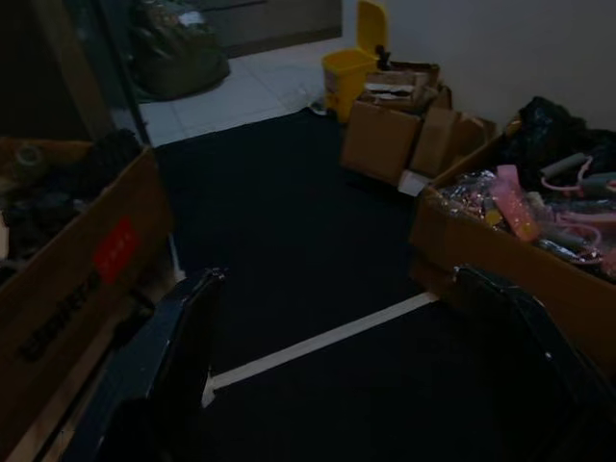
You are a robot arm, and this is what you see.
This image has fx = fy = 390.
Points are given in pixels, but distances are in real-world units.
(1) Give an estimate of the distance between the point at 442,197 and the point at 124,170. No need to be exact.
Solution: 65 cm
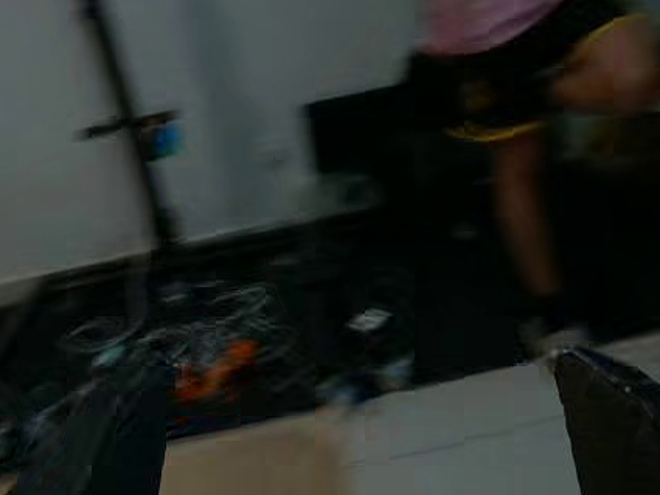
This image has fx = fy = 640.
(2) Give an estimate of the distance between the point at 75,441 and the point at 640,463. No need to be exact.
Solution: 7 cm
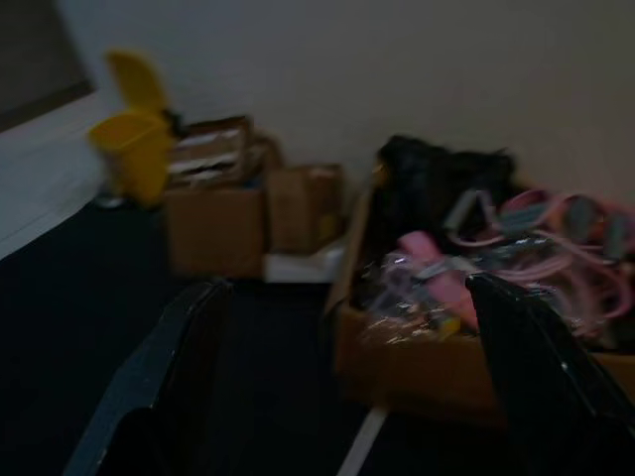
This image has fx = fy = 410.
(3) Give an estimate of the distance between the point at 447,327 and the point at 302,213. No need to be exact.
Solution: 49 cm
